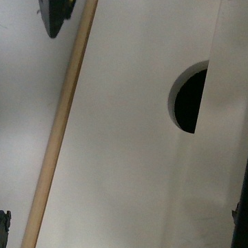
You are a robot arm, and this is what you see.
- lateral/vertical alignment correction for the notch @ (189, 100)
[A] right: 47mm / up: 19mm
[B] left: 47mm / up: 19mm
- A
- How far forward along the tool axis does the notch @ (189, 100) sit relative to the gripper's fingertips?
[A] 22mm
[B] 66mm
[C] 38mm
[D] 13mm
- B
